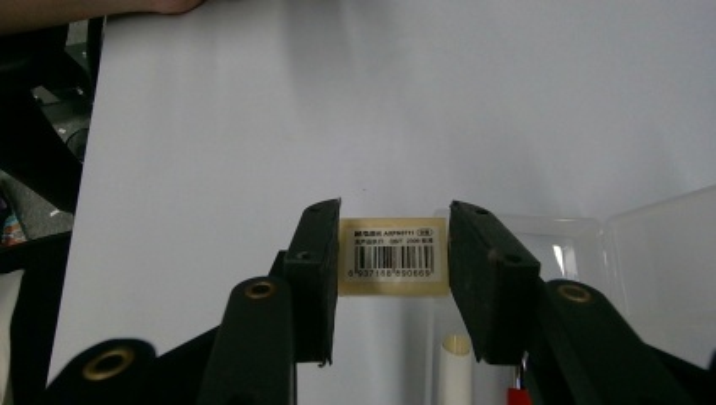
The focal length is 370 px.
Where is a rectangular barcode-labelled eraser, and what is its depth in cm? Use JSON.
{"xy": [390, 248], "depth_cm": 9.0}
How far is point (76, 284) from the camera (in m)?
0.188
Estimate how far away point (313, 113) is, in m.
0.216
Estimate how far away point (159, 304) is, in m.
0.180
